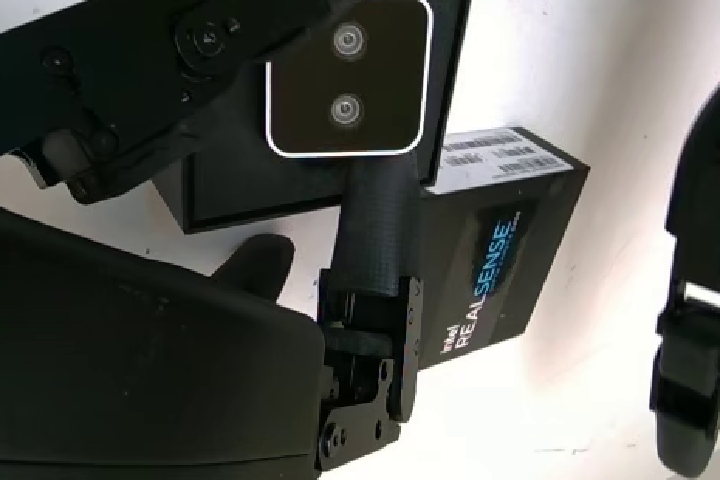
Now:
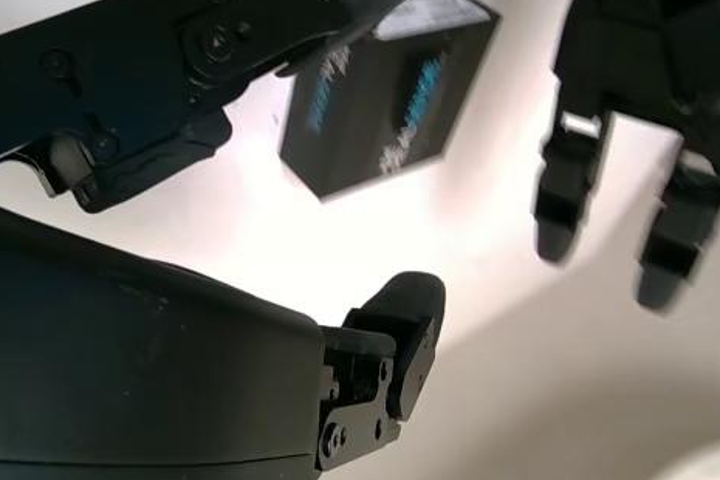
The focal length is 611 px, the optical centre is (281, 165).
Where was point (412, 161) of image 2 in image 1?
[482, 340]
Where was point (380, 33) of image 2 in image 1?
[434, 185]
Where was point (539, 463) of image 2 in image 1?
out of view
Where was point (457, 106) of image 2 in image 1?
[539, 272]
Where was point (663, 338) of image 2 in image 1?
out of view
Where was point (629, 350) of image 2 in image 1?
out of view
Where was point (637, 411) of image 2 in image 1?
out of view
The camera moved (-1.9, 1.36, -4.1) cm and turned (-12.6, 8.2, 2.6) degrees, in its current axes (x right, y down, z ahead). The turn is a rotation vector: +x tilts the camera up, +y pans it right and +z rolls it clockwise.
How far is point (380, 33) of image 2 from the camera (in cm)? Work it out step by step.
In image 1: (434, 185)
Lens distortion: small
With the camera's turn undone = (434, 185) rotated by (12.6, -8.2, -2.6) degrees = (343, 45)
Disparity in x = 343 - 380 = -37 px
Pixels from centre = 343 - 281 = 62 px
Depth = (focal length · move right - pixels from centre · move ahead) / disparity = (611 · (-1.9) - 62 · (-4.1)) / (-37) = (-1160.9 - (-254.2)) / (-37) = -906.7 / (-37) = 24.5 cm
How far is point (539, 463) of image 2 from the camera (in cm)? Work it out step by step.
In image 1: out of view, so can't triangulate
Depth ≈ 81.9 cm
